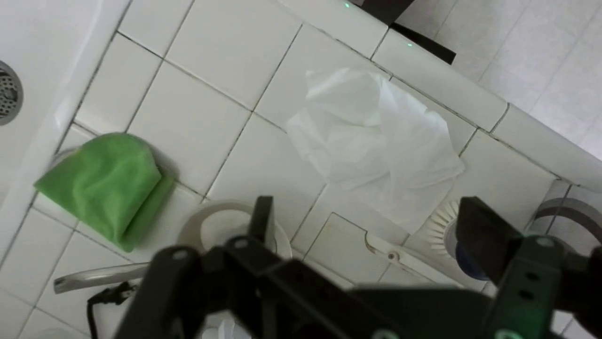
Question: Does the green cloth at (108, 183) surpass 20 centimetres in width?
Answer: no

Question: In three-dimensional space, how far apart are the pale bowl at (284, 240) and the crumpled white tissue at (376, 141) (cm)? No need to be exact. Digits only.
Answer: 15

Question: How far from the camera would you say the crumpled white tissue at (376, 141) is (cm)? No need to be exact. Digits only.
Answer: 34

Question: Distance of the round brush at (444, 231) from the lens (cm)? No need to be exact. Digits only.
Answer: 39

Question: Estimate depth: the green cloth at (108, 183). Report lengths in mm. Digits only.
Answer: 372

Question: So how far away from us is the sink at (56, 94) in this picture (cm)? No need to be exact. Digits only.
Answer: 38

